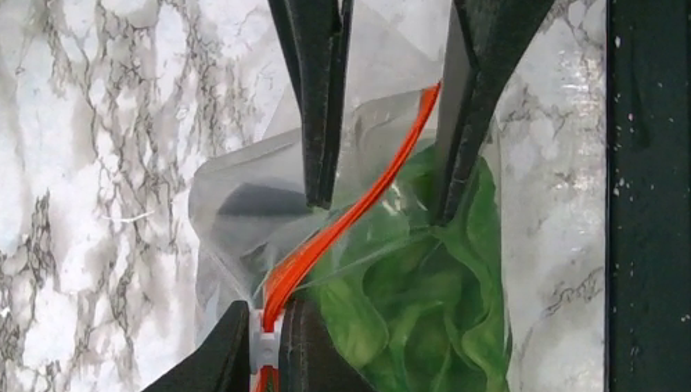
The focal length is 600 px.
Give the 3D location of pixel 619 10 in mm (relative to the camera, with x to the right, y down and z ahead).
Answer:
(166, -112, 387)

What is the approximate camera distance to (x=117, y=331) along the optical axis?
39.2cm

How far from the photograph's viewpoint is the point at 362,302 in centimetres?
16.9

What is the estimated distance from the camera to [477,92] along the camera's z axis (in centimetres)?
15.3

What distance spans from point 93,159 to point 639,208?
35.9 cm

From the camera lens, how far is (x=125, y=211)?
0.41 metres

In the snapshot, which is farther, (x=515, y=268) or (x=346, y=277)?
(x=515, y=268)

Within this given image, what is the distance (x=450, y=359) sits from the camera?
185mm

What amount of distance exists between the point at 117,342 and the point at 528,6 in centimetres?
34.7

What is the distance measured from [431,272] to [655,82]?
0.884 feet

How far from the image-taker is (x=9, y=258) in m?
0.42

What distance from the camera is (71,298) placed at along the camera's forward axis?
0.40m

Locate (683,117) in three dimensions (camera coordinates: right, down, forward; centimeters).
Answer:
(19.6, -4.5, 36.7)

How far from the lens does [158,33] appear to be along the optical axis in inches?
17.23

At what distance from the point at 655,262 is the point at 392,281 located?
0.792ft

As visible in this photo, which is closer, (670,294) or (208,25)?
(670,294)

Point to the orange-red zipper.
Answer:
(359,198)

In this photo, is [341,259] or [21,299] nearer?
[341,259]
